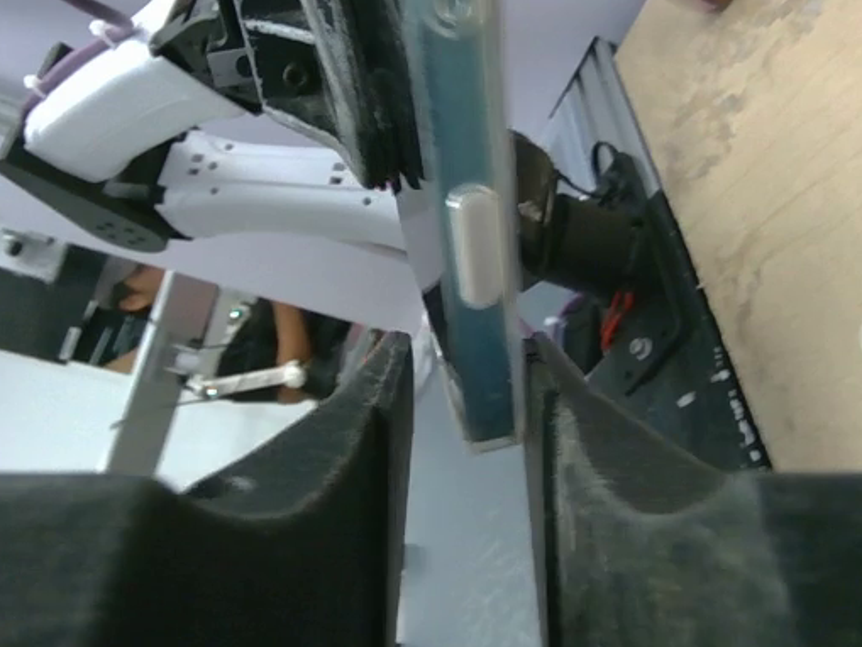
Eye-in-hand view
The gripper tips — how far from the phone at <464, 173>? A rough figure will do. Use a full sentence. The Euclidean distance from the gripper fingertips to the phone at <464, 173> is 6 centimetres.
